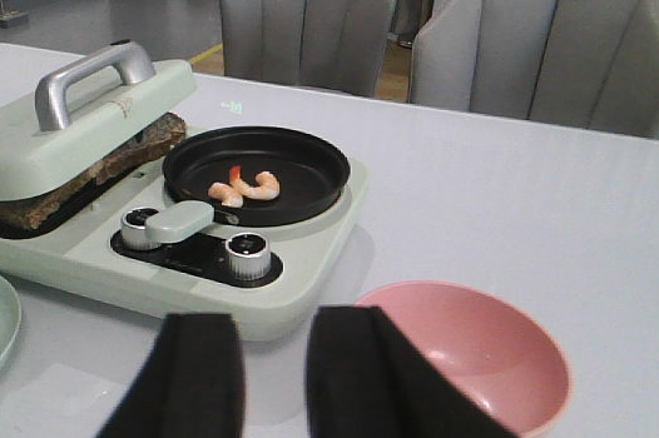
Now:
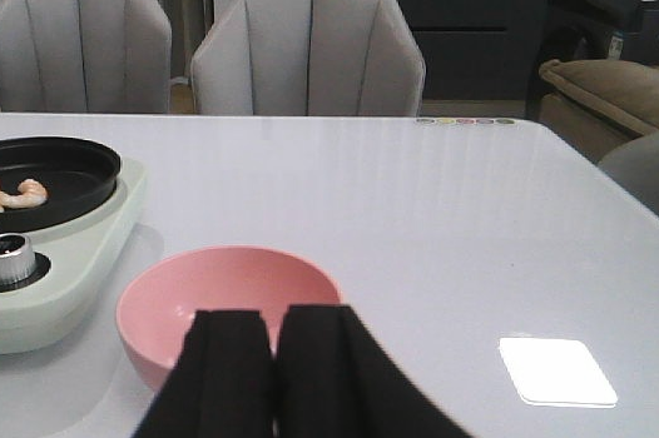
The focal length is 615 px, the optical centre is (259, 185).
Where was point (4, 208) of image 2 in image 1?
[243, 197]
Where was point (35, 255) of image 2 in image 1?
[271, 256]
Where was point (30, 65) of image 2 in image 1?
[255, 20]
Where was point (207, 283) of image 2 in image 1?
[422, 314]
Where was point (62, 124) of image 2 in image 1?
[285, 98]
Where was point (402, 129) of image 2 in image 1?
[649, 152]
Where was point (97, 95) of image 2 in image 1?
[311, 53]
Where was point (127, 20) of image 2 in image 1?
out of view
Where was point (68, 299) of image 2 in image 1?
[295, 306]
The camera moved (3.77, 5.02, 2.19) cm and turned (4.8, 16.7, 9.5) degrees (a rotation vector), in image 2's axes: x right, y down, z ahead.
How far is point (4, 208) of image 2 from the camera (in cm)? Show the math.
In image 1: (243, 197)
Lens distortion: small
Corrected for the turn = (243, 197) rotated by (-4.8, -16.7, -9.5) degrees = (64, 269)
Disparity in y = 269 - 208 = 61 px
Pixels from centre = 269 - 185 = 84 px
Depth = (focal length · move down - pixels from centre · move ahead) / disparity = (615 · 5.02 - 84 · 2.19) / 61 = (3087.3 - 183.96) / 61 = 2903.34 / 61 = 47.6 cm
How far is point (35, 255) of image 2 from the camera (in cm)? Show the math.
In image 1: (271, 256)
Lens distortion: small
Corrected for the turn = (271, 256) rotated by (-4.8, -16.7, -9.5) degrees = (104, 325)
Disparity in y = 325 - 255 = 70 px
Pixels from centre = 325 - 185 = 140 px
Depth = (focal length · move down - pixels from centre · move ahead) / disparity = (615 · 5.02 - 140 · 2.19) / 70 = (3087.3 - 306.6) / 70 = 2780.7 / 70 = 39.7 cm
